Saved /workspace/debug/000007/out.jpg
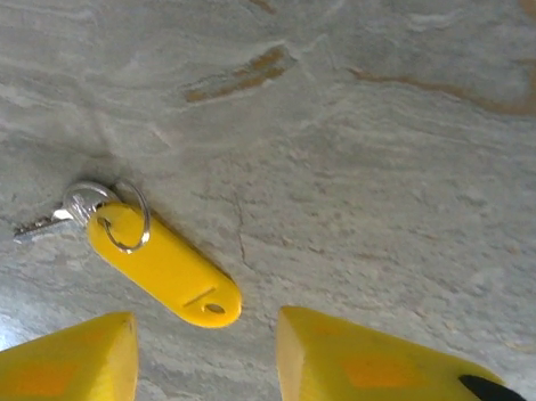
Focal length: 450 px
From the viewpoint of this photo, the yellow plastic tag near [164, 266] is 118 mm away.
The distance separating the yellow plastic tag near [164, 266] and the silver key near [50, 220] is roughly 36 mm.
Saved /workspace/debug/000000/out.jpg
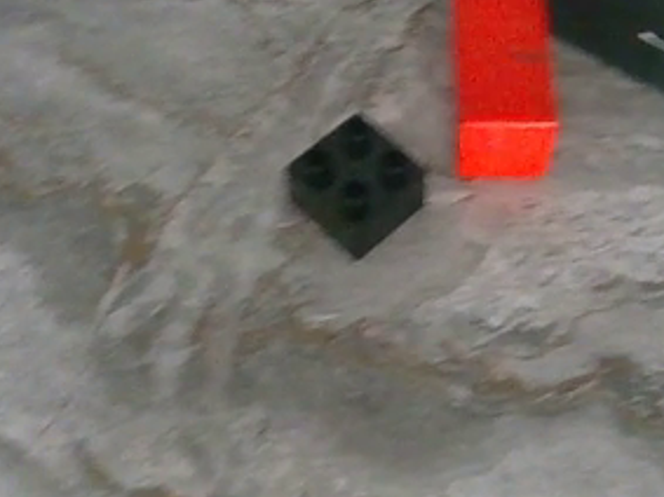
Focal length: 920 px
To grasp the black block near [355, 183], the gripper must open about 36 mm.
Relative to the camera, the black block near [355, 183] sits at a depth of 276 mm.
